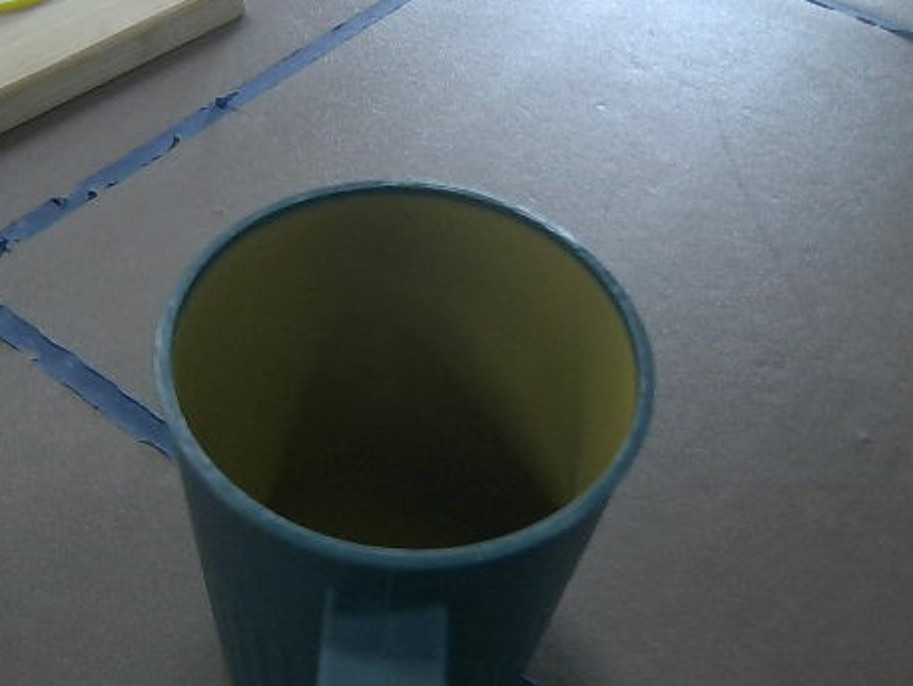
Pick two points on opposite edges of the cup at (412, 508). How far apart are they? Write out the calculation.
Physical span ≈ 7.6 cm
Edges: (155, 375), (562, 586)
Span in pixels = sqrt((562 - 155)^2 + (586 - 375)^2) = 458 px
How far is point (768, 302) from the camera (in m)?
0.31
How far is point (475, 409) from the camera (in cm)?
21.0
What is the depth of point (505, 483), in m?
0.22
